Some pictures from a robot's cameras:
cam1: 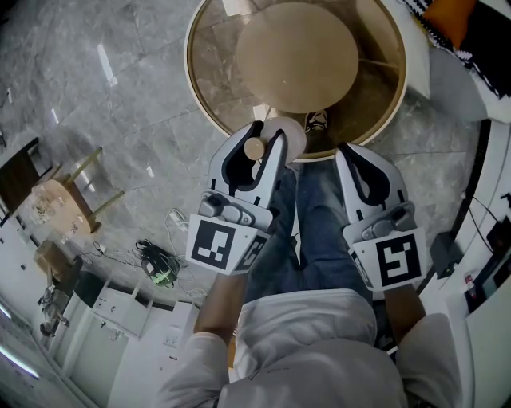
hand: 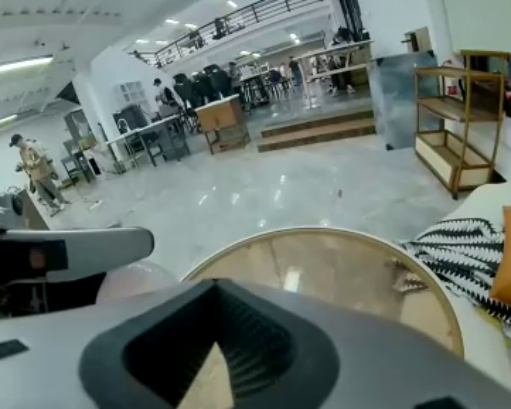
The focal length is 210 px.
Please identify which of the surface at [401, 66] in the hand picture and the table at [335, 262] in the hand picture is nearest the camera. table at [335, 262] in the hand picture
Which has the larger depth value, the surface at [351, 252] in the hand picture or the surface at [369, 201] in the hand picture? surface at [369, 201] in the hand picture
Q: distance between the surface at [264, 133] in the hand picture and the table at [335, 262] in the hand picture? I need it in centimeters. 247
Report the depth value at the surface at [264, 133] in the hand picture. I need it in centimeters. 277
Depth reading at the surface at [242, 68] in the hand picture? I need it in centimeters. 392
